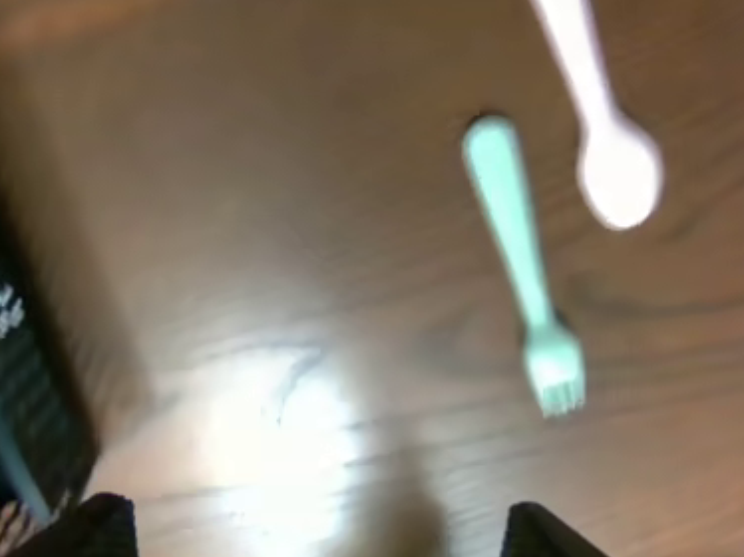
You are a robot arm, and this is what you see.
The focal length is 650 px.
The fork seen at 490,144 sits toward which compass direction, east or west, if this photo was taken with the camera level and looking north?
east
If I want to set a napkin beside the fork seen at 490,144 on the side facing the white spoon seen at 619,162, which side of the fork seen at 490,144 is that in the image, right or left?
right
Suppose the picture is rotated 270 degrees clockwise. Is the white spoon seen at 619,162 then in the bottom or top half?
top
